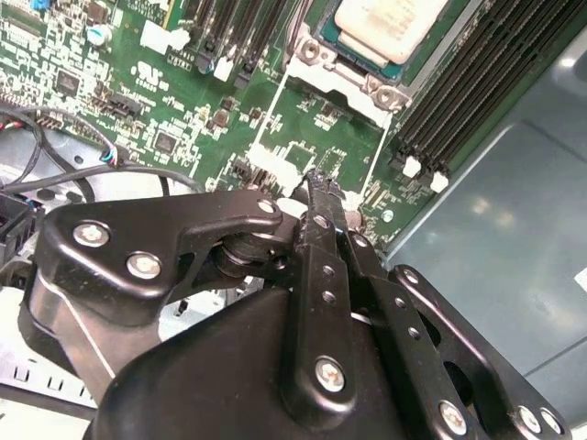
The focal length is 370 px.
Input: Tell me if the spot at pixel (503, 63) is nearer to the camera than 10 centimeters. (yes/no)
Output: no
